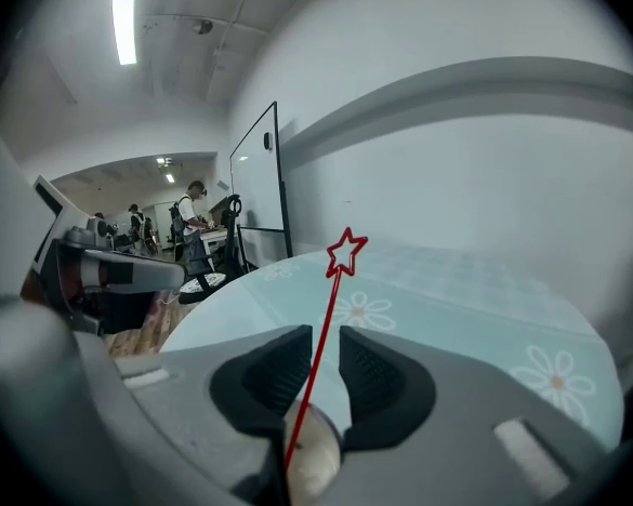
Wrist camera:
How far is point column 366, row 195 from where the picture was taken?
about 0.884 metres
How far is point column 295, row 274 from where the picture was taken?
about 0.576 metres
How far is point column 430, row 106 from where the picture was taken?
about 0.476 metres
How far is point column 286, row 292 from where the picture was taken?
about 0.451 metres
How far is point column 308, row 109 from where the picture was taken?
about 0.822 metres
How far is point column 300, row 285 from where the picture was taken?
about 0.483 metres
